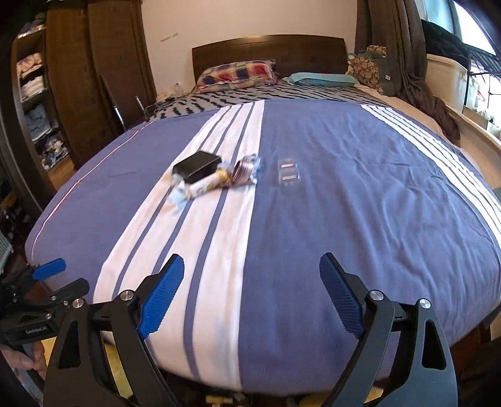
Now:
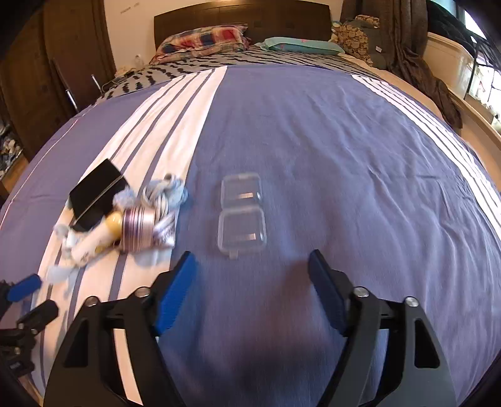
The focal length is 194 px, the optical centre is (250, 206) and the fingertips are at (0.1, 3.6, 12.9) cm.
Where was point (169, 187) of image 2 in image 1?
[255, 158]
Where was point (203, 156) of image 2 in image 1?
[264, 151]
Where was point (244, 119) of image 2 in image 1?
[284, 136]
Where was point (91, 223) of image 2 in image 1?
[197, 179]
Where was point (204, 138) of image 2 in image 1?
[263, 144]
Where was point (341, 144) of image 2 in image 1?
[340, 148]
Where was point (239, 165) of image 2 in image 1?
[285, 156]
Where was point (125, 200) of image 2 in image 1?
[225, 166]
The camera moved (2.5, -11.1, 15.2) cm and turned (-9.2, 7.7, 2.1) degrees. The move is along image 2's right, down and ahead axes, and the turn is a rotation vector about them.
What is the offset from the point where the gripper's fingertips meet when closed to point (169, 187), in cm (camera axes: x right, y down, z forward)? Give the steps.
Same point in image 1: (255, 158)
Lens distortion: small
Without the rotation = (255, 158) rotated by (9.2, -7.7, -2.1) degrees = (226, 123)
Shift in y = 123 − 187 = -64 px
Pixels from centre = 123 − 206 = -83 px
Depth = (focal length × move down − pixels from centre × move ahead) ÷ shift = (194 × (-11.1) − (-83) × 15.2) ÷ (-64) = (-2153.4 − (-1261.6)) ÷ (-64) = -891.8 ÷ (-64) = 13.9 cm
Right of the camera ≈ -6.2 cm
Down from the camera ≈ -1.4 cm
From the fingertips = (right, down, depth) − fingertips = (-6.2, -1.4, 13.9) − (0.1, 3.6, 12.9) = (-6.3, -5.0, 1.0) cm
Between the fingers? no
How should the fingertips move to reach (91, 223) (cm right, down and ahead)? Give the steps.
Same point in image 1: (197, 179)
Lens distortion: too large to triangulate
Depth by eye ≈ 14.7 cm
Right of the camera ≈ -16.1 cm
Down from the camera ≈ 1.7 cm
From the fingertips = (right, down, depth) − fingertips = (-16.1, 1.7, 14.7) − (0.1, 3.6, 12.9) = (-16.2, -1.9, 1.8) cm
Between the fingers? no
